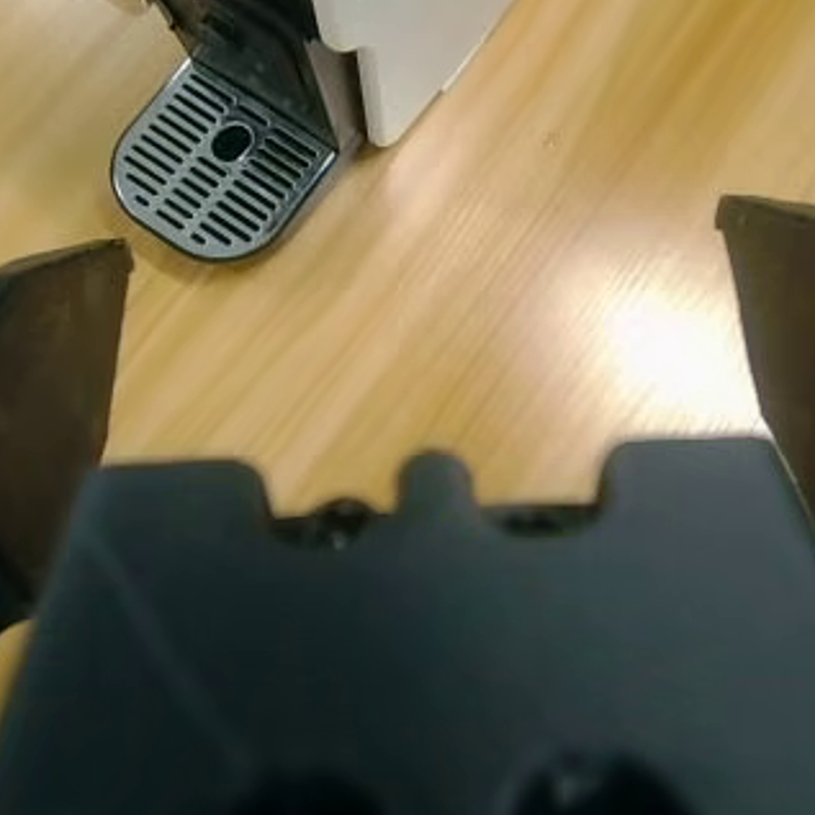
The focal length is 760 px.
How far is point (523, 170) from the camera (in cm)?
36.5
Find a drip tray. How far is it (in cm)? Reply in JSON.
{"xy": [212, 170], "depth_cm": 33.5}
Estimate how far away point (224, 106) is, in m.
0.340
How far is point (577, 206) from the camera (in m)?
0.360
